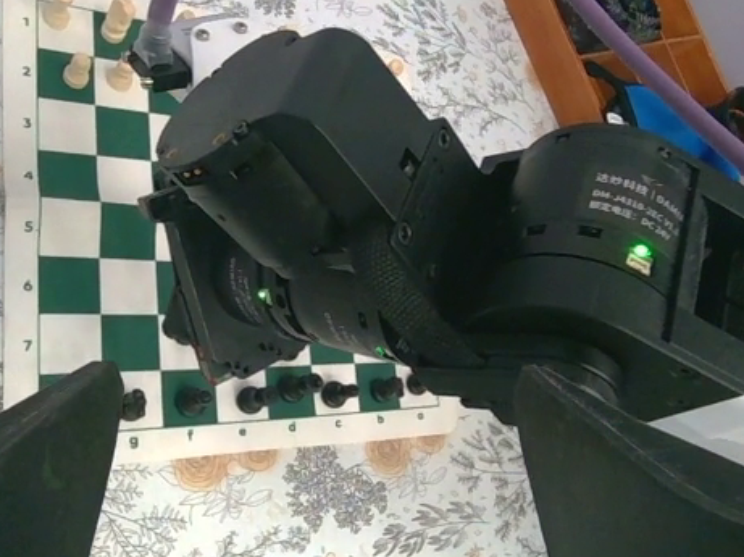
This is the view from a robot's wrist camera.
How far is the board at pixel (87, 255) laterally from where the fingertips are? Left by 15.4 cm
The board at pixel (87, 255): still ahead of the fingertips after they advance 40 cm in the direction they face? No
